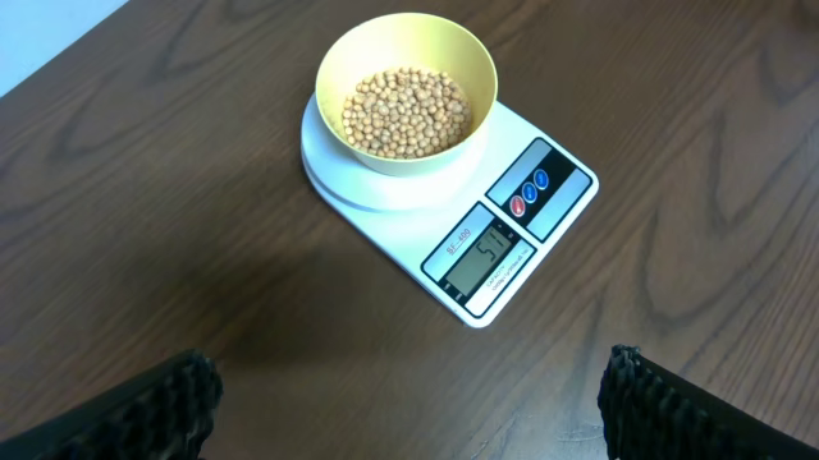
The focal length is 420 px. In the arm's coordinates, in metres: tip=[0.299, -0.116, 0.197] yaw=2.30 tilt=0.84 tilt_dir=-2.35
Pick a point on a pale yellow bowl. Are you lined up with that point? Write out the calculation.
Pale yellow bowl: pixel (407, 38)
Where the gripper would land if lowered vertically: (429, 391)
Gap right in the picture ≈ -0.013 m
Gap up in the picture ≈ 0.239 m
Picture right, in the arm's axes = (cos(yaw), sin(yaw)) = (cos(2.30), sin(2.30)) = (-0.666, 0.746)
Picture up, in the arm's axes = (-sin(yaw), cos(yaw)) = (-0.746, -0.666)
Move = gap right × picture right + gap up × picture up = -0.013 × (-0.666, 0.746) + 0.239 × (-0.746, -0.666) = (-0.170, -0.169) m
Target = tip + move = (0.299, -0.116) + (-0.170, -0.169) = (0.129, -0.285) m
Length of the move = √((-0.170)² + (-0.169)²) = 0.240 m
Lined up (within 0.02 m)? 0.240 ≥ 0.02, so no
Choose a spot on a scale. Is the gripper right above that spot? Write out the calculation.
Scale: pixel (467, 222)
Where the gripper would land if lowered vertically: (429, 391)
Gap right in the picture ≈ 0.028 m
Gap up in the picture ≈ 0.114 m
Picture right, in the arm's axes = (cos(yaw), sin(yaw)) = (cos(2.30), sin(2.30)) = (-0.666, 0.746)
Picture up, in the arm's axes = (-sin(yaw), cos(yaw)) = (-0.746, -0.666)
Move = gap right × picture right + gap up × picture up = 0.028 × (-0.666, 0.746) + 0.114 × (-0.746, -0.666) = (-0.104, -0.055) m
Target = tip + move = (0.299, -0.116) + (-0.104, -0.055) = (0.195, -0.171) m
Length of the move = √((-0.104)² + (-0.055)²) = 0.118 m
Lined up (within 0.02 m)? 0.118 ≥ 0.02, so no
